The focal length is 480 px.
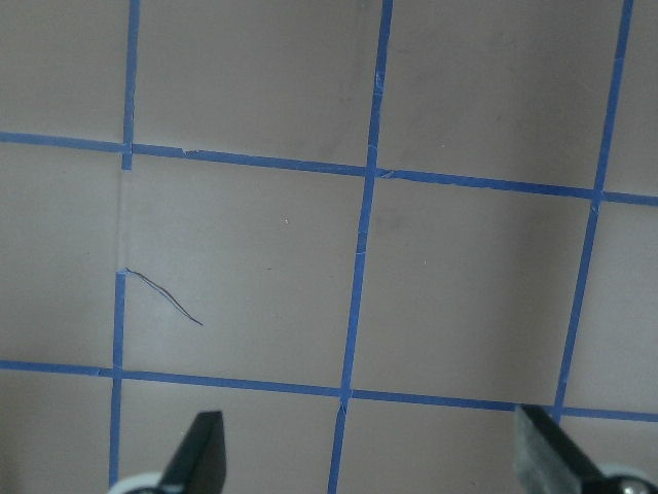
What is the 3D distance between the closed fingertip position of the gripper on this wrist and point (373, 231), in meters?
0.347

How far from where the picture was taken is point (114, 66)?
0.468 m

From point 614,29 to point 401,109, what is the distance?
226 mm

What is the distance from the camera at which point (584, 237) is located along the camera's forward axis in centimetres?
50.4

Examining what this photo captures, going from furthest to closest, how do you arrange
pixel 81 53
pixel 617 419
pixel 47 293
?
pixel 617 419
pixel 47 293
pixel 81 53

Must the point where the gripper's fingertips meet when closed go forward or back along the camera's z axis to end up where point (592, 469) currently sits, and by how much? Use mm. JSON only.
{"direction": "back", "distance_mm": 49}

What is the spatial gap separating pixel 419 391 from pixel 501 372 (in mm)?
91

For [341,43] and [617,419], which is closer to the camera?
[341,43]

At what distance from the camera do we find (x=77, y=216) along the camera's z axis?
19.23 inches

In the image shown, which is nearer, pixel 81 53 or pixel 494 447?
pixel 81 53

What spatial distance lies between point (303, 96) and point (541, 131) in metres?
0.244

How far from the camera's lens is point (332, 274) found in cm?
50.3

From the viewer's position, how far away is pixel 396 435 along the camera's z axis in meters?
0.532

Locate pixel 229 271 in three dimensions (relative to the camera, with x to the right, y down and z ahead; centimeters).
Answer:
(-10.6, 2.5, 50.1)

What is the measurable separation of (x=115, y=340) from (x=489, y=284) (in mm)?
402

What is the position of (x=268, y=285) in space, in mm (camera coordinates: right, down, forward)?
(-66, 41, 504)

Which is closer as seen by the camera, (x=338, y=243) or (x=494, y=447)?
(x=338, y=243)

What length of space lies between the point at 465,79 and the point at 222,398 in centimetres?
41.9

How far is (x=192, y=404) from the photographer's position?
0.521 meters

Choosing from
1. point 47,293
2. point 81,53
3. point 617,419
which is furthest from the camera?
point 617,419

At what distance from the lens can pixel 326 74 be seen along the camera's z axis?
18.64 inches

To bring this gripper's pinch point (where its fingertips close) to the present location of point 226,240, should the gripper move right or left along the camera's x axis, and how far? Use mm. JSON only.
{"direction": "left", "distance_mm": 120}

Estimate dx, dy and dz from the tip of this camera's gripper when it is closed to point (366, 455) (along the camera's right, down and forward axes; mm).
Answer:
(28, 175, 374)

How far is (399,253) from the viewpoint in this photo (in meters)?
0.502

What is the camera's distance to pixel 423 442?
1.751ft

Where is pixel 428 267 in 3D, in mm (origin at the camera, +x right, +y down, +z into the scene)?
(102, 21, 505)

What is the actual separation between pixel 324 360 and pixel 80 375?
0.262m
